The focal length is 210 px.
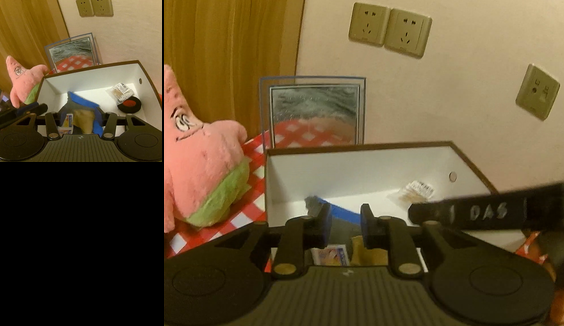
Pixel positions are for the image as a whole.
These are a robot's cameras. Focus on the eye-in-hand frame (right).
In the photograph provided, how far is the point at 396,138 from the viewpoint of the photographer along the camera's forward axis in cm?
49.9

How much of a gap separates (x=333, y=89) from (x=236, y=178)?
0.248m

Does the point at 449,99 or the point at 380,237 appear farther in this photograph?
the point at 449,99

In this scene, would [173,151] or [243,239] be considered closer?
[243,239]

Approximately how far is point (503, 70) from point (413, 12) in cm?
21.2

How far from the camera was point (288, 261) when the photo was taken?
63mm

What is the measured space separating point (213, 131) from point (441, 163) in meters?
0.411

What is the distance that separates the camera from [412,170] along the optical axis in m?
0.408

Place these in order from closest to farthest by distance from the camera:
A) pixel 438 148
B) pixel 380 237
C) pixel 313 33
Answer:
pixel 380 237 → pixel 438 148 → pixel 313 33

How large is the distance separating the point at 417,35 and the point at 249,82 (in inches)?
14.34

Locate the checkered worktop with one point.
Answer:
(245, 220)

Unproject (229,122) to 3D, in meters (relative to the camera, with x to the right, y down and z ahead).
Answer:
(-0.237, -0.070, 0.317)

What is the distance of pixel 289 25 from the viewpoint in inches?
16.03

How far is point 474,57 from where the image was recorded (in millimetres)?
336

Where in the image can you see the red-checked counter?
(250, 180)

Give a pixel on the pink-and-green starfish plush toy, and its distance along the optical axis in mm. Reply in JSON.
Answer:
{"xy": [196, 157], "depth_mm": 211}

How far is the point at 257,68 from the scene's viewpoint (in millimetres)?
389

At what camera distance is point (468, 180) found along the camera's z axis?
14.52 inches

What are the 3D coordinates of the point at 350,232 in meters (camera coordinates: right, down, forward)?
(-0.018, 0.097, 0.287)

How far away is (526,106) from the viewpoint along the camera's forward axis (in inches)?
12.86

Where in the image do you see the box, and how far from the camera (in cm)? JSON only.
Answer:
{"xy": [354, 172], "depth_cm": 35.4}
